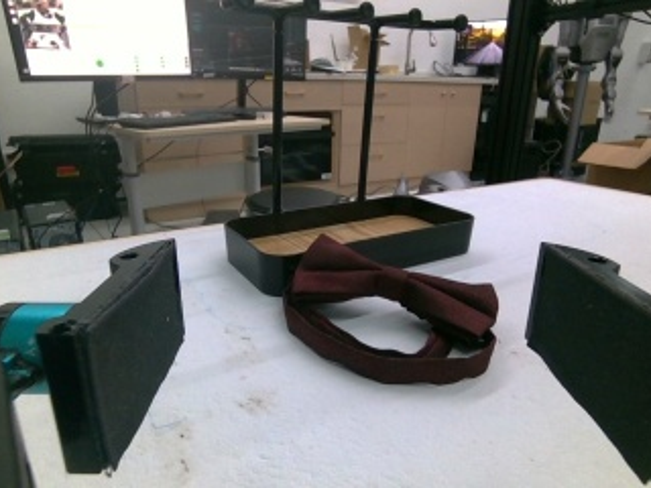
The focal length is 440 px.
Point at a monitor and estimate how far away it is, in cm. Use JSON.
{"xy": [82, 39], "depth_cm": 143.0}
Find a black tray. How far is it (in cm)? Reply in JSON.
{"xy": [430, 228], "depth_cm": 34.7}
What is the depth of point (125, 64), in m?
1.55
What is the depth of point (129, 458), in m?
0.17
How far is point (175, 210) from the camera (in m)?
2.44
